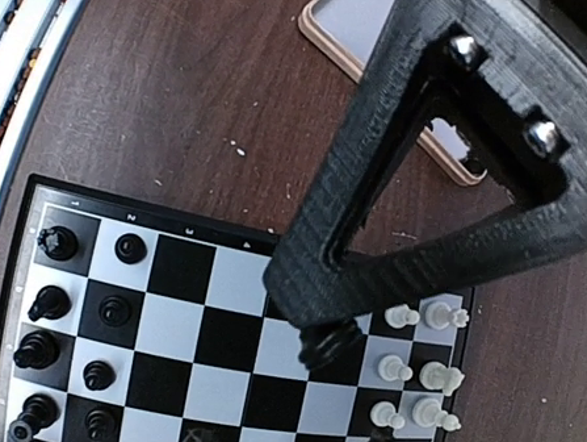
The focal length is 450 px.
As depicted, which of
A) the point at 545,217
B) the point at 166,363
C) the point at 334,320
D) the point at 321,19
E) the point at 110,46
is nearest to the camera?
the point at 545,217

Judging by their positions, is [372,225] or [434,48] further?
[372,225]

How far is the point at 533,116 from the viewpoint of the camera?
2.65 inches

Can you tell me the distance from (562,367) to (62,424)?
372 mm

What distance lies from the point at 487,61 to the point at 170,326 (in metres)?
0.199

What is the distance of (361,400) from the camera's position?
24.8 cm

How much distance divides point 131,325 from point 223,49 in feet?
0.567

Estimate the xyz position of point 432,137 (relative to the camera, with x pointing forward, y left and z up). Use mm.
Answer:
(287, -94, 56)

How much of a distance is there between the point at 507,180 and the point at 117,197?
190mm

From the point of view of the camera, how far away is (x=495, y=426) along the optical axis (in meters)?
0.294

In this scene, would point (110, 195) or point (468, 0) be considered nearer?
point (468, 0)

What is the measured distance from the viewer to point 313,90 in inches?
10.93

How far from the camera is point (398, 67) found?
79 mm

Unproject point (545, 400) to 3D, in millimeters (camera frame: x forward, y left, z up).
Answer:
(311, -210, -150)

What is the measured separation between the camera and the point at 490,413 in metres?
0.294

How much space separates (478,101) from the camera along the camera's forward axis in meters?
0.086

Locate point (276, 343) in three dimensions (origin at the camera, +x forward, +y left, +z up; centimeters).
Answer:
(23.8, 0.9, -6.7)

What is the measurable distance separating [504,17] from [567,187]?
30mm

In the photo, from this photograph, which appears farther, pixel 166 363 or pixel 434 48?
pixel 166 363

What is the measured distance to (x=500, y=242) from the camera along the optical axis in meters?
0.072

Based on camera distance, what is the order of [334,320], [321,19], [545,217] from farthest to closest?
1. [321,19]
2. [334,320]
3. [545,217]

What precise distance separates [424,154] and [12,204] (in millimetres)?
264

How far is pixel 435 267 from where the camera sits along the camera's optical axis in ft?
0.257
